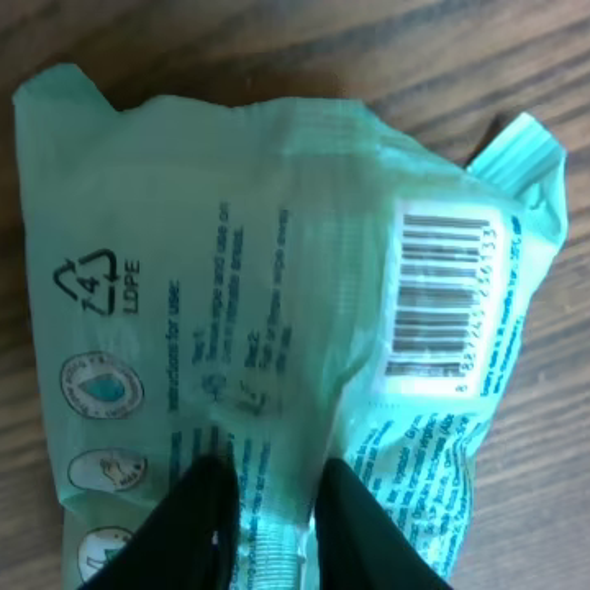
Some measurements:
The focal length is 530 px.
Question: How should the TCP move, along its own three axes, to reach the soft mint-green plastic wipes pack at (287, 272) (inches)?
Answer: 0.1 inches to the right, 1.7 inches up and 0.1 inches back in the hand's frame.

